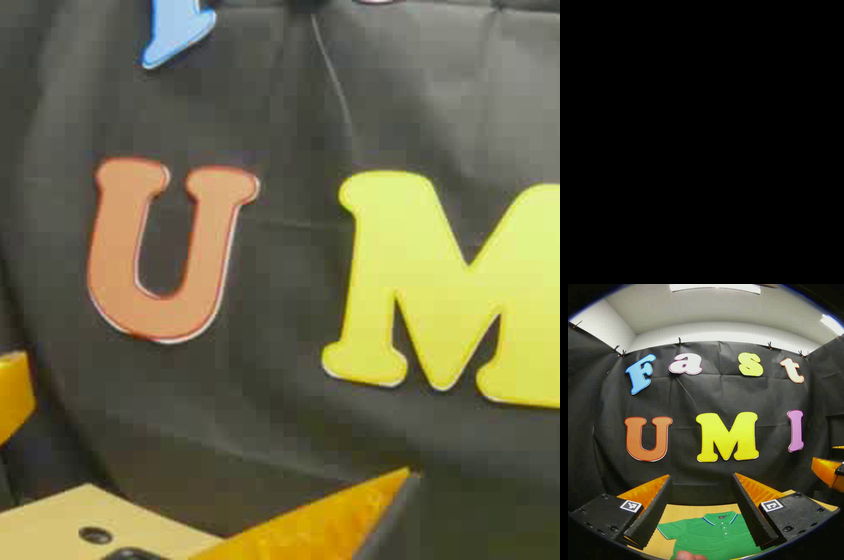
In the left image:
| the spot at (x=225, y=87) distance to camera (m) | 0.833 |
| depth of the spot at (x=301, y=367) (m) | 0.727 |
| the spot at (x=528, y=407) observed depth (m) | 0.593 |
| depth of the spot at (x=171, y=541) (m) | 0.770 |
